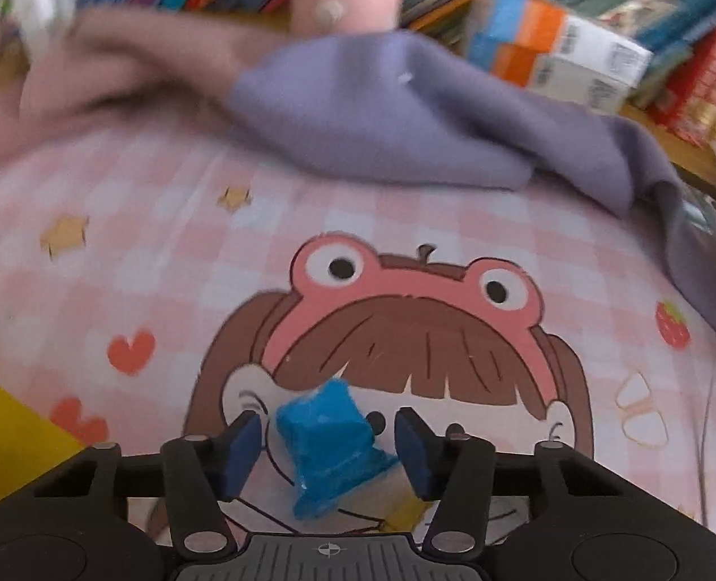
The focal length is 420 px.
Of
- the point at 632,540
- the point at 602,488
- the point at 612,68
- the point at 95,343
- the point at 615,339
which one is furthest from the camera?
the point at 612,68

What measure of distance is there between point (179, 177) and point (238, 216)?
0.056 metres

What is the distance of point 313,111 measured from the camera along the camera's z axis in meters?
0.219

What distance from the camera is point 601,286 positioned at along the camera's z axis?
0.239m

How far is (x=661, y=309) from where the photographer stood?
0.783 feet

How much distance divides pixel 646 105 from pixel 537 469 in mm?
441

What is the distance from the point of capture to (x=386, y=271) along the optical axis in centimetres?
22.1

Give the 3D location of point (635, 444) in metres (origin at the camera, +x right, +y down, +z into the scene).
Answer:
(0.152, 0.080, 0.181)

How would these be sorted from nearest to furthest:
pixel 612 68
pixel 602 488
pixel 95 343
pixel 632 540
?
pixel 632 540 < pixel 602 488 < pixel 95 343 < pixel 612 68

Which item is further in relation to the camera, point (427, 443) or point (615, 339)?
point (615, 339)

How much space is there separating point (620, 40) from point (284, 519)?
0.390 meters

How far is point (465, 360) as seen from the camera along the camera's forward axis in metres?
0.197

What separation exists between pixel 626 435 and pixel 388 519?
13.8cm

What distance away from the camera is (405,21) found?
31.7cm

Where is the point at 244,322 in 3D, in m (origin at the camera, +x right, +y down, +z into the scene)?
(-0.053, 0.015, 0.193)

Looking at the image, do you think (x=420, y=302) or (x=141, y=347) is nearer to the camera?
(x=141, y=347)

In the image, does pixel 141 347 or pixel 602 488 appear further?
pixel 141 347

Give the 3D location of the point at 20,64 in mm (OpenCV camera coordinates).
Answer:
(-347, -248, 286)

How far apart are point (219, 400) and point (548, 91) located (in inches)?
12.91

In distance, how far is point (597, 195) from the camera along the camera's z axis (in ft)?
0.888

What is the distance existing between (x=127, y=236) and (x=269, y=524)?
172 mm

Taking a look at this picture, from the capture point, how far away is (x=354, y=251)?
22.6 cm

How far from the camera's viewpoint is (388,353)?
194 mm
